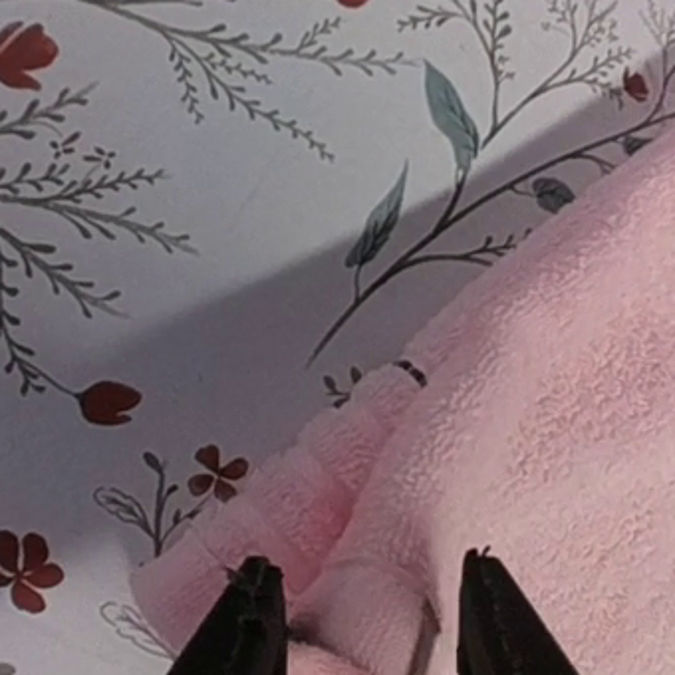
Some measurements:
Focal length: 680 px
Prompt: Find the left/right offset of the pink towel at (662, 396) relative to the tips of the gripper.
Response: Seen from the wrist camera, the pink towel at (662, 396) is offset from the fingertips by 2.9 in to the right.

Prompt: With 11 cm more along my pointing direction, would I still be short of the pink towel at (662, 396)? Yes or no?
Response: No

